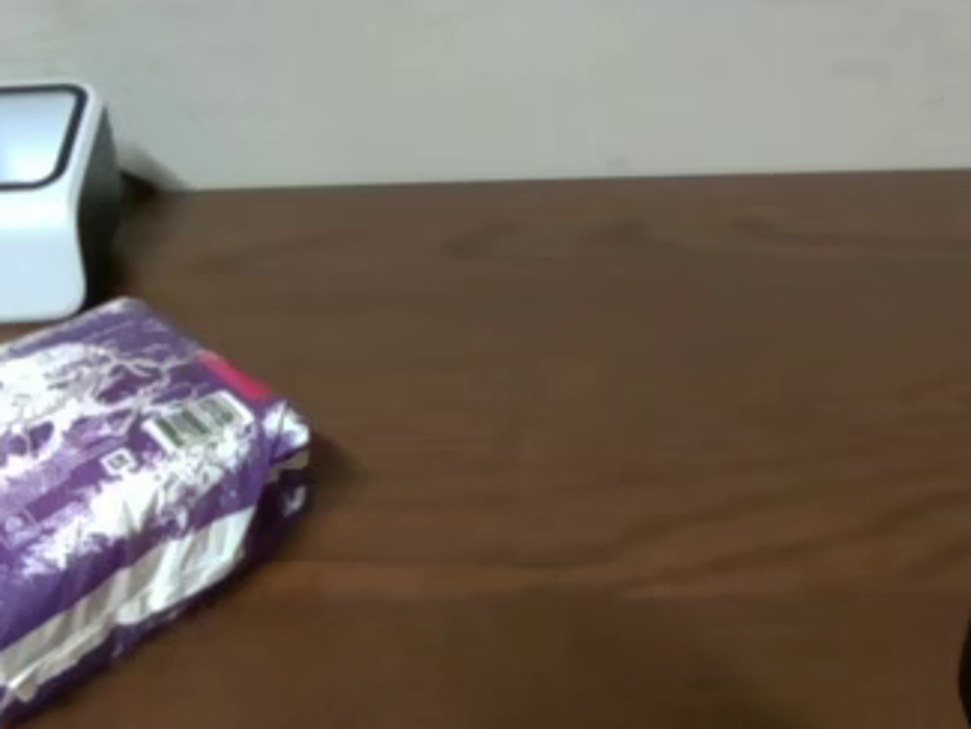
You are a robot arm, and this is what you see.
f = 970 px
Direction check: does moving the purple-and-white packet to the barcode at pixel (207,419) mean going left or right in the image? right
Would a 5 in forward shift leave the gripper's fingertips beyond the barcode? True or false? False.
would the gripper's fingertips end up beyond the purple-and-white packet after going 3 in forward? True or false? False.
